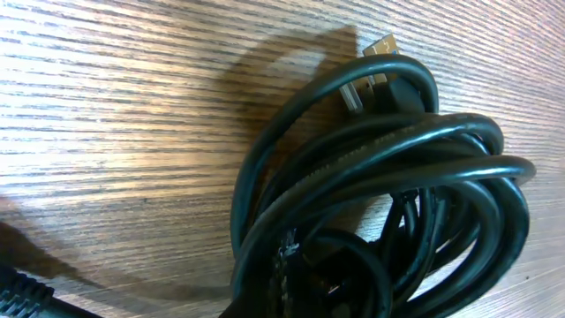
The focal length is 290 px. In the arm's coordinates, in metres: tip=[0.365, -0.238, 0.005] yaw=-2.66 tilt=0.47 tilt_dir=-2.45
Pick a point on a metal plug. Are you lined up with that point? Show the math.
Metal plug: pixel (381, 46)
Going straight down, the gripper lands at: (259, 231)
Offset right in the image ≈ 0.045 m
Offset up in the image ≈ 0.068 m
Image right, in the arm's axes = (cos(yaw), sin(yaw)) = (cos(-2.66), sin(-2.66)) = (-0.886, -0.463)
Image up, in the arm's axes = (-sin(yaw), cos(yaw)) = (0.463, -0.886)
Move = offset right × image right + offset up × image up = 0.045 × (-0.886, -0.463) + 0.068 × (0.463, -0.886) = (-0.008, -0.081) m
New position = tip + move = (0.365, -0.238) + (-0.008, -0.081) = (0.357, -0.319) m
Length of the move = √((-0.008)² + (-0.081)²) = 0.081 m
Lined up (within 0.02 m)? 0.081 ≥ 0.02, so no
